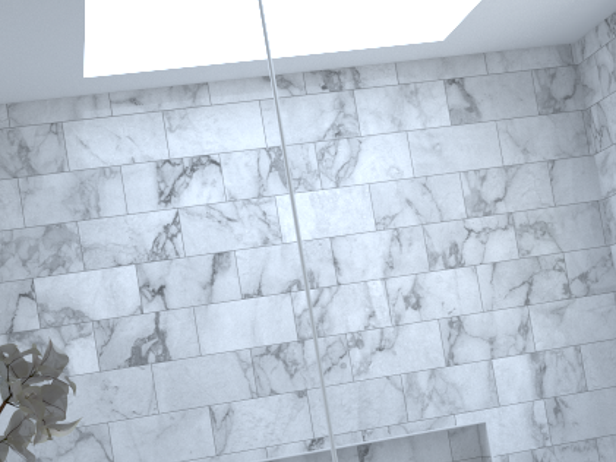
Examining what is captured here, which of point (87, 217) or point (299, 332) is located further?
point (87, 217)

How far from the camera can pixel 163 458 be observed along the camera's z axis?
6.04m

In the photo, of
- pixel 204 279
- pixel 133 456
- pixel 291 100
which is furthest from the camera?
pixel 291 100

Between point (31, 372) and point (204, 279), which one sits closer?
point (31, 372)

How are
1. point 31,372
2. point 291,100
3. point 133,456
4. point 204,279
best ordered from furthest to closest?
point 291,100 → point 204,279 → point 133,456 → point 31,372

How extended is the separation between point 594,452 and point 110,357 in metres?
2.37

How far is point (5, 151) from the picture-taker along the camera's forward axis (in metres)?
6.97

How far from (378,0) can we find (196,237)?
1660 millimetres

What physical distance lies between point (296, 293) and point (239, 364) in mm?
470

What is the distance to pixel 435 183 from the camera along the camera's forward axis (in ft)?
22.1

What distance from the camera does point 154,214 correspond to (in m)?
6.73

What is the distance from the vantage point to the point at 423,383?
612 centimetres

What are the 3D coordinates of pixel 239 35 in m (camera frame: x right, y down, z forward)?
(-0.36, -1.04, 7.03)

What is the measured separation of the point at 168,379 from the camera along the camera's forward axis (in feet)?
20.5

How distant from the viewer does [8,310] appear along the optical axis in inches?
257

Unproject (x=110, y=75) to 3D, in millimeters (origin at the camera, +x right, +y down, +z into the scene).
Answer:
(-1038, -817, 6958)

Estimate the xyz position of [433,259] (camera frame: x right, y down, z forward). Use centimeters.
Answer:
(63, 14, 649)

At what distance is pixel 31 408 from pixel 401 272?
5.24 m

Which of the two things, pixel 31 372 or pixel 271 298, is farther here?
pixel 271 298

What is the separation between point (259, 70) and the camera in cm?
705

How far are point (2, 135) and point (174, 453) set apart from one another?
208 centimetres

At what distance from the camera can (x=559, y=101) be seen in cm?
699

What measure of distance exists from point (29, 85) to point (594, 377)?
3302 mm
